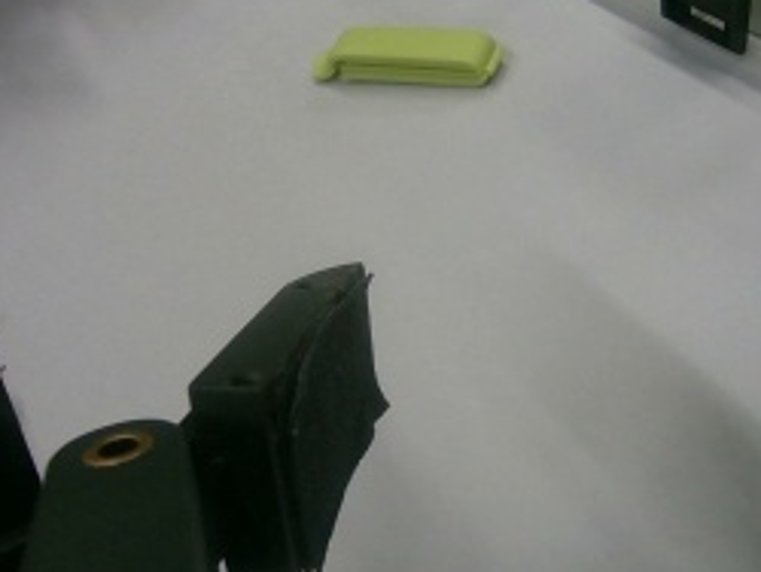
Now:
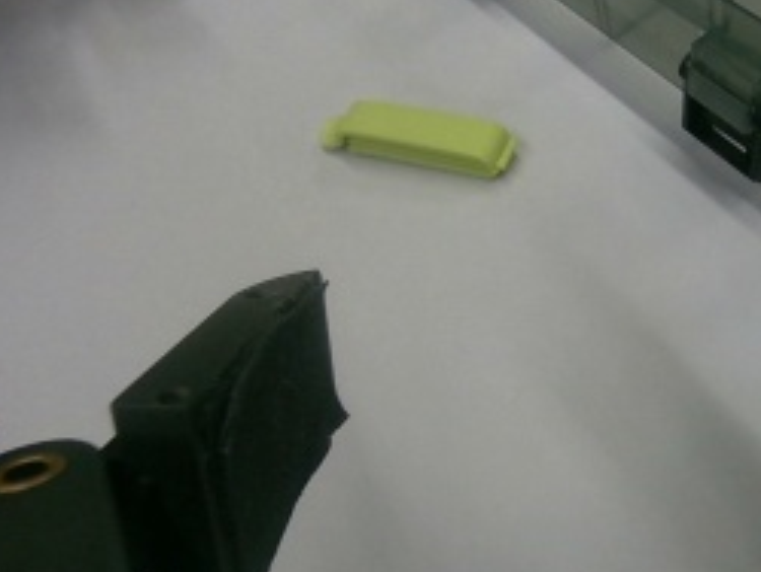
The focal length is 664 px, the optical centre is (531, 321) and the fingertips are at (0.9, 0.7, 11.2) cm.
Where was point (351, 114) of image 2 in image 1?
[341, 41]
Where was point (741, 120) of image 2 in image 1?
out of view
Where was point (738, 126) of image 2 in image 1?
out of view
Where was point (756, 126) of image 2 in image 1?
out of view
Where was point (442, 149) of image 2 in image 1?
[431, 60]
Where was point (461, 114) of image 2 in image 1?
[446, 27]
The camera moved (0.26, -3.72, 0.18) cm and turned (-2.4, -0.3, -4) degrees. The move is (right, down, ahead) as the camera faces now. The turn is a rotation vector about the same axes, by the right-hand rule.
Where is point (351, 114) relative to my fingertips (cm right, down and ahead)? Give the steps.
Same point in image 1: (341, 41)
Lens distortion: small
With the camera's turn undone = (341, 41) rotated by (2.4, 0.3, 4) degrees = (362, -5)
Disparity in y = -5 - 114 = -119 px
Pixels from centre = -5 - 321 = -326 px
Depth = (focal length * move down - pixels from centre * move ahead) / disparity = (664 * (-3.72) - (-326) * 0.18) / (-119) = (-2470.08 - (-58.68)) / (-119) = -2411.4 / (-119) = 20.3 cm
Right of the camera = (x - centre x) * depth / focal length = (351 - 531) * 20.3 / 664 = -5.5 cm
Down from the camera = (y - centre y) * depth / focal length = (114 - 321) * 20.3 / 664 = -6.3 cm
Offset = (right, down, depth) - fingertips = (-5.5, -6.3, 20.3) - (0.9, 0.7, 11.2) = (-6.4, -7.0, 9.1) cm
Would the fingertips close on that exact spot? no
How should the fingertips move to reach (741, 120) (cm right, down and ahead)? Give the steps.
Same point in image 1: out of view, so can't triangulate
Depth by eye: about 15.1 cm
Right of the camera = (x - centre x) * depth / focal length = (741 - 531) * 15.1 / 664 = 4.8 cm
Down from the camera = (y - centre y) * depth / focal length = (120 - 321) * 15.1 / 664 = -4.6 cm
Offset = (right, down, depth) - fingertips = (4.8, -4.6, 15.1) - (0.9, 0.7, 11.2) = (3.9, -5.3, 3.9) cm
Would the fingertips close on that exact spot? no
